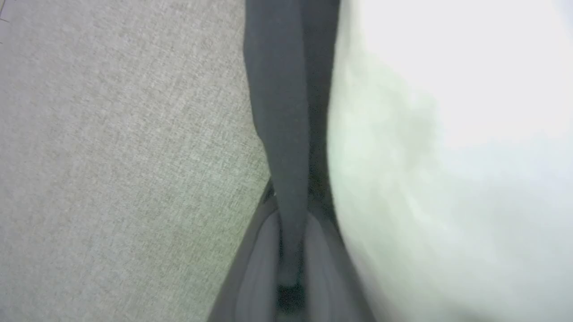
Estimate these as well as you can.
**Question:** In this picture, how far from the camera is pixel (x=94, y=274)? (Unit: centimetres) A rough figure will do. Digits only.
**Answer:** 14

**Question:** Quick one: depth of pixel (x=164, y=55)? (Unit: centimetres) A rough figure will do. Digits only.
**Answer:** 12

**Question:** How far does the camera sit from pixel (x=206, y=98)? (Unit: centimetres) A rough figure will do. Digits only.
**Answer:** 12

